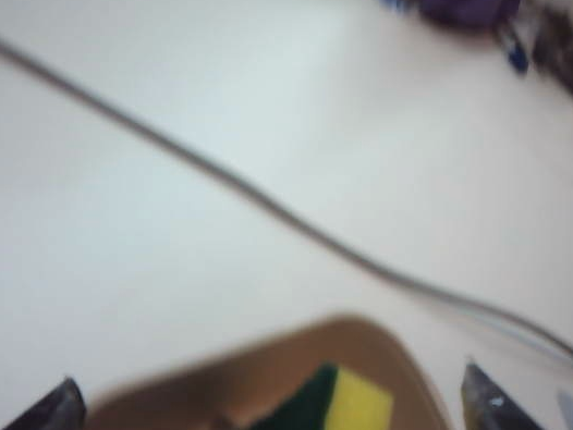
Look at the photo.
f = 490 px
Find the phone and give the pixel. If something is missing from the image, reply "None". None
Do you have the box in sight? Yes
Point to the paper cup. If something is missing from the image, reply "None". None
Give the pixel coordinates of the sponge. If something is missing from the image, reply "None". 337,415
